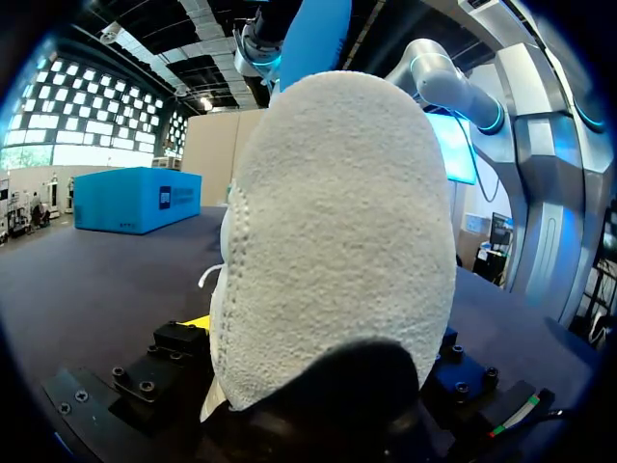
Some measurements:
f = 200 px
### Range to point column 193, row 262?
24 centimeters

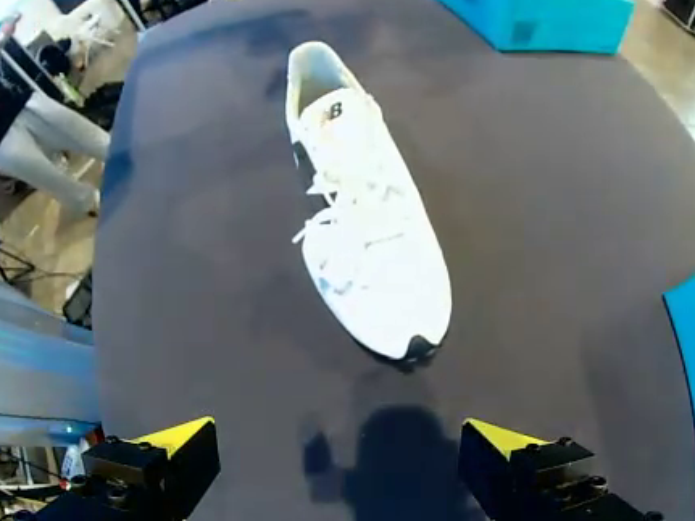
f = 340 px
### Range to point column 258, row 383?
28 centimeters

